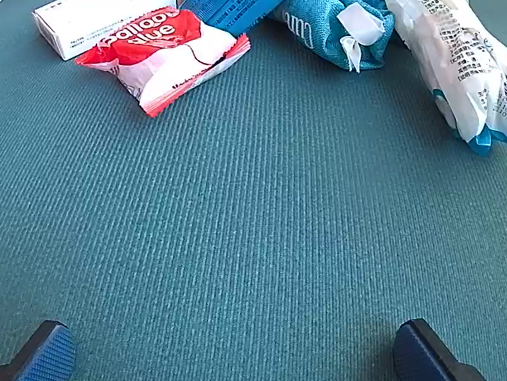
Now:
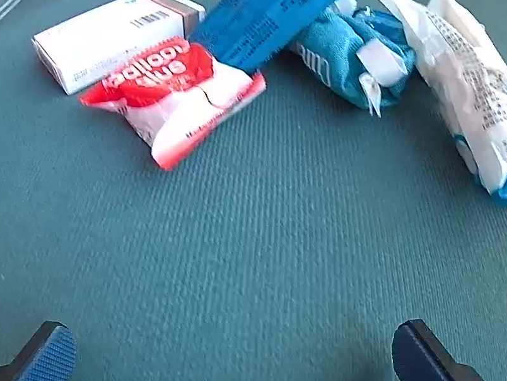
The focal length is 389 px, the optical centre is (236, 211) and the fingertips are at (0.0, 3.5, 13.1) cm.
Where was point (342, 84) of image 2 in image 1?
[323, 46]
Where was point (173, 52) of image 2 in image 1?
[164, 17]
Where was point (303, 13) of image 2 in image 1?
out of view
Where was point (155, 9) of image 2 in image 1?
out of view
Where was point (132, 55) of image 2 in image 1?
[126, 22]
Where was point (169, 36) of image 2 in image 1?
[162, 5]
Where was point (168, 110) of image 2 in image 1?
[156, 65]
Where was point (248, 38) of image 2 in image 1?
[234, 4]
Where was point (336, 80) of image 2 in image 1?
[318, 42]
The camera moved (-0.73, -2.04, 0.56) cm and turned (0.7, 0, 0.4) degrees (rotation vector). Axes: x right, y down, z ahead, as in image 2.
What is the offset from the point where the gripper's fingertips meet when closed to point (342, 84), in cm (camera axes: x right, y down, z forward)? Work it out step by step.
In image 1: (323, 46)
Lens distortion: too large to triangulate
Depth by eye: about 17.5 cm
Right of the camera: about 5.0 cm
Down from the camera: about -6.1 cm
From the fingertips = (right, down, depth) - fingertips = (5.0, -6.1, 17.5) - (0.0, 3.5, 13.1) = (5.0, -9.6, 4.4) cm
If I closed now, would that point be between the fingertips? no
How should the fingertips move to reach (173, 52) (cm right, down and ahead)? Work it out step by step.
In image 1: (164, 17)
Lens distortion: too large to triangulate
Depth by eye: about 17.9 cm
Right of the camera: about -3.1 cm
Down from the camera: about -7.9 cm
From the fingertips = (right, down, depth) - fingertips = (-3.1, -7.9, 17.9) - (0.0, 3.5, 13.1) = (-3.1, -11.4, 4.8) cm
If I closed now, would that point be between the fingertips? no
